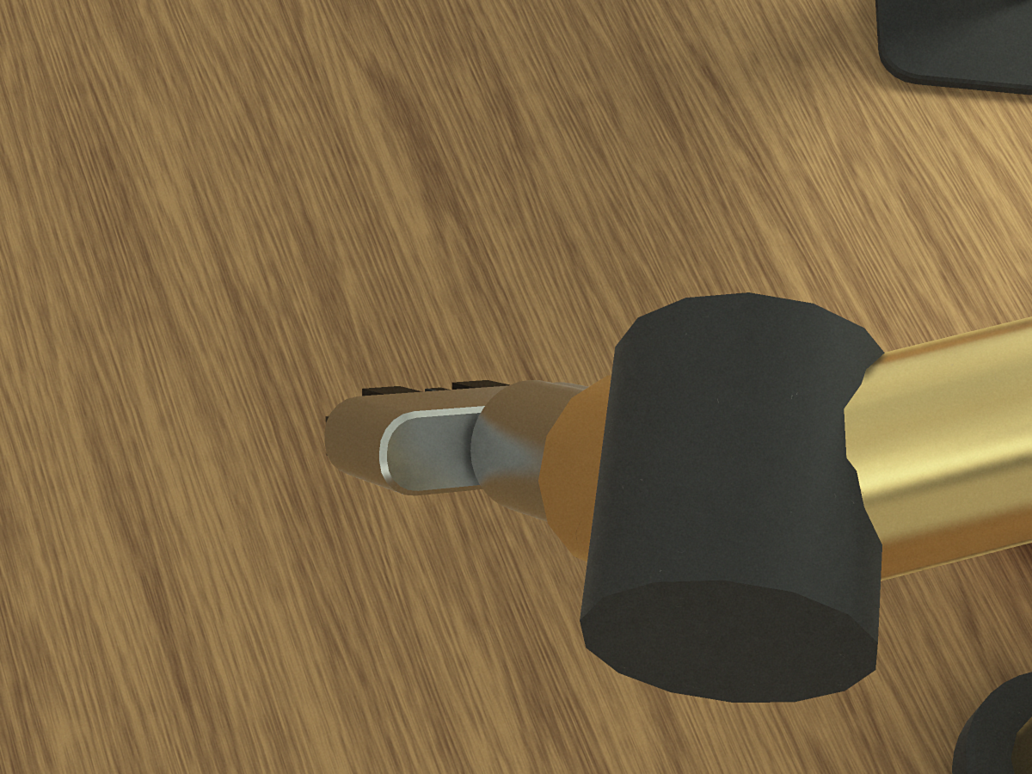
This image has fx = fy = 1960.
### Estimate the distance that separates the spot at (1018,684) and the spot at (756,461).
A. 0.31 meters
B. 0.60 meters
B. 0.60 meters

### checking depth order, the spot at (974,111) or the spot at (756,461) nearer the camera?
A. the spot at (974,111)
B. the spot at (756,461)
B. the spot at (756,461)

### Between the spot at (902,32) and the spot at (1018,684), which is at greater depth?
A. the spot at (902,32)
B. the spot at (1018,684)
A. the spot at (902,32)

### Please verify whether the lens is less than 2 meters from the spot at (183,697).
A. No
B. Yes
B. Yes

